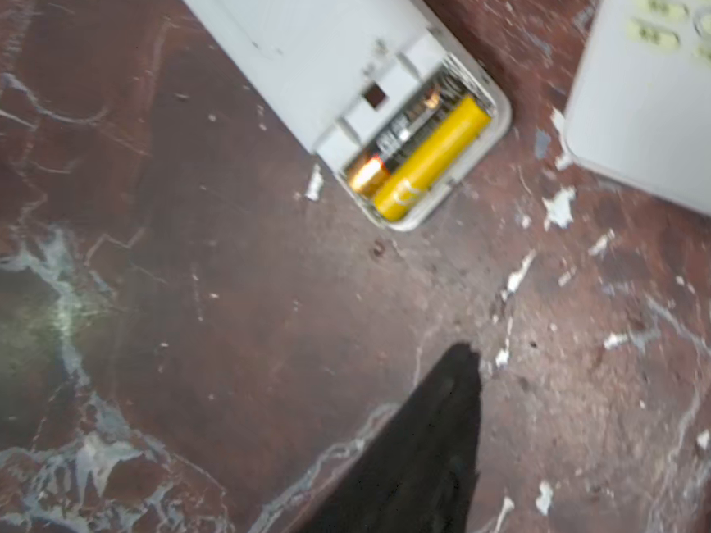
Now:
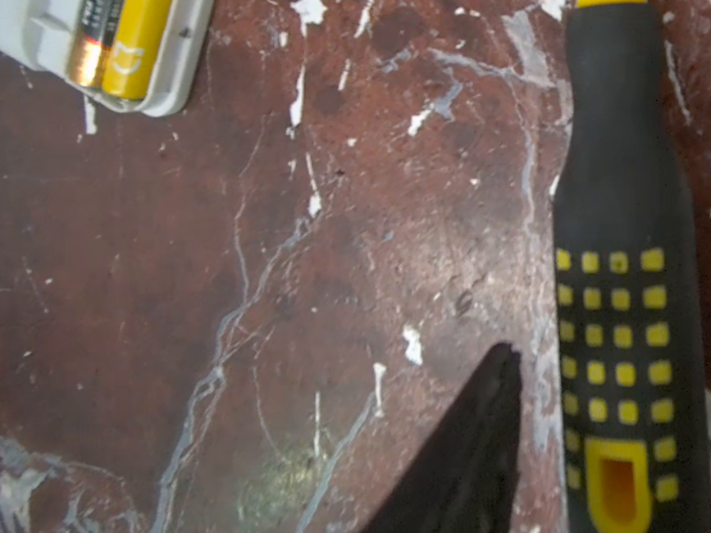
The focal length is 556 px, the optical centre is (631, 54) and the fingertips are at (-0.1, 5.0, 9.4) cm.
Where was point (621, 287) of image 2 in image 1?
out of view
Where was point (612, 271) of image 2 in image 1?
out of view
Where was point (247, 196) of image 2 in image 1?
[442, 322]
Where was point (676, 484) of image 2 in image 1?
out of view
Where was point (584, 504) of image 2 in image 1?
out of view
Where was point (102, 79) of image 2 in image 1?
[372, 193]
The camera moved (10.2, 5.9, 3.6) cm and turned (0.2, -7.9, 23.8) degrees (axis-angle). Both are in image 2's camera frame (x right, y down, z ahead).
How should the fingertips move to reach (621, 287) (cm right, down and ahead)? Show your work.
In image 1: out of view, so can't triangulate
Depth ≈ 9.2 cm
Right of the camera ≈ -0.2 cm
Down from the camera ≈ 3.6 cm
From the fingertips = (right, down, depth) − fingertips = (-0.2, 3.6, 9.2) − (-0.1, 5.0, 9.4) = (-0.1, -1.4, -0.2) cm
Between the fingers? maybe
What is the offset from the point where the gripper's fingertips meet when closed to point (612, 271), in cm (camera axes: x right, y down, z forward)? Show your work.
In image 1: out of view, so can't triangulate
Depth ≈ 9.2 cm
Right of the camera ≈ -0.3 cm
Down from the camera ≈ 3.4 cm
From the fingertips = (right, down, depth) − fingertips = (-0.3, 3.4, 9.2) − (-0.1, 5.0, 9.4) = (-0.2, -1.6, -0.2) cm
Between the fingers? maybe
